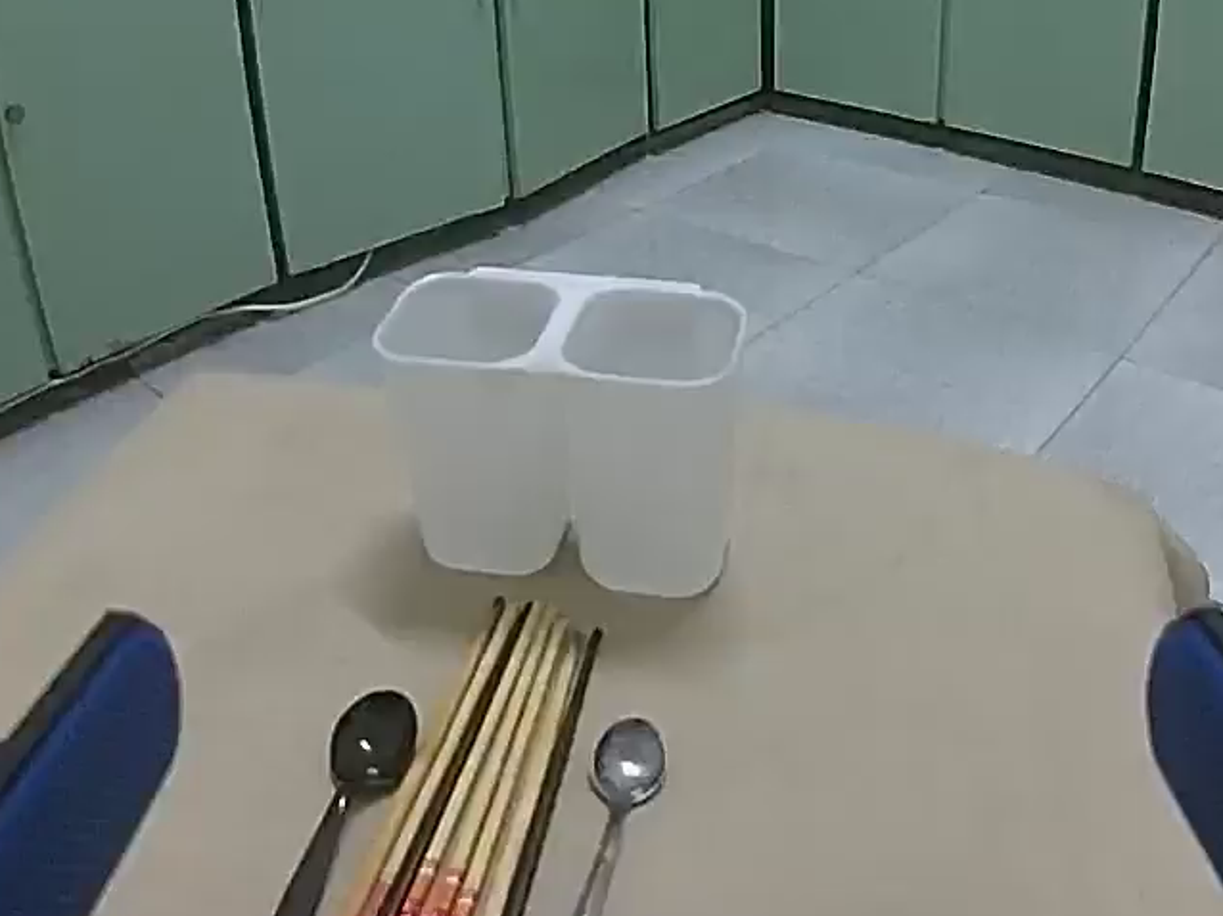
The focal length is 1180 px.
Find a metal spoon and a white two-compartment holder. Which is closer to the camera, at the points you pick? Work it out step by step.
Metal spoon: at (623, 769), depth ≈ 42.0 cm
White two-compartment holder: at (549, 397), depth ≈ 47.0 cm
Compare the depths: 42.0 < 47.0
Answer: metal spoon
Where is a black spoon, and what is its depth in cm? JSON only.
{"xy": [378, 725], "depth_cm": 43.3}
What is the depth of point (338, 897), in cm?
36.8
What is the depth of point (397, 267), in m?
2.046
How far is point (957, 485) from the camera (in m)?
0.582
